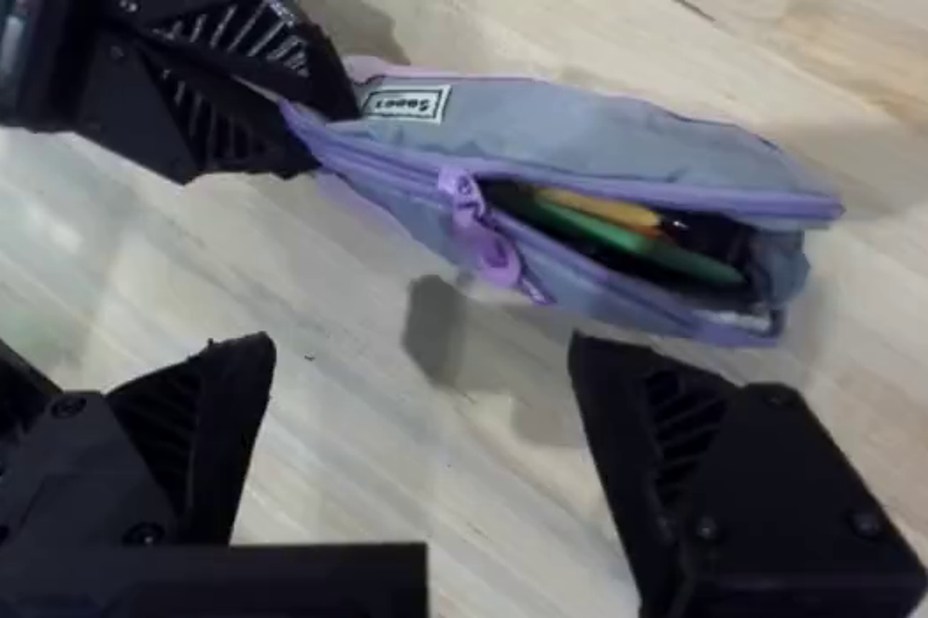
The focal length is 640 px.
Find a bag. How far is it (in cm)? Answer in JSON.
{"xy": [451, 134], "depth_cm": 23.6}
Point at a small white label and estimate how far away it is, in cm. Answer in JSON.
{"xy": [412, 103], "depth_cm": 26.4}
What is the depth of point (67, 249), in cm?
40.7
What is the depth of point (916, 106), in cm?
25.9
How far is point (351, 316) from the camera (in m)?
0.35
